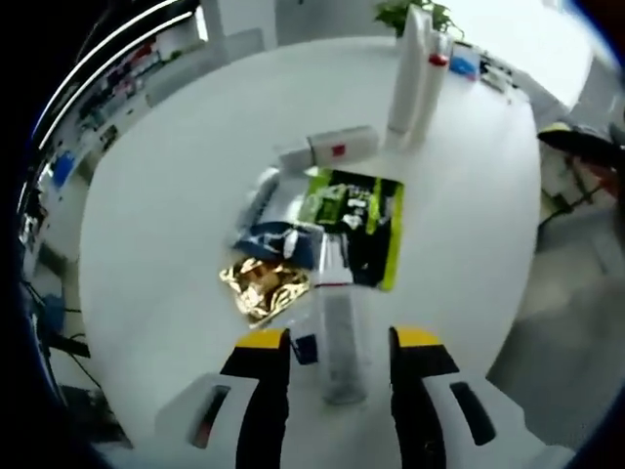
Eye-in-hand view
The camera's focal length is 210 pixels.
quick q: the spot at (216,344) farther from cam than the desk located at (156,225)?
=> Nope.
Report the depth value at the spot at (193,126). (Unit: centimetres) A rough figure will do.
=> 31 cm.
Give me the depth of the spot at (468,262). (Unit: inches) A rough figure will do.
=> 7 in.
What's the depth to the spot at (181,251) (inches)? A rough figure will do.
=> 7 in.
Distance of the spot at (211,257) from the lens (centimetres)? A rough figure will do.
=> 18 cm.
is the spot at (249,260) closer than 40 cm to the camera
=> Yep.
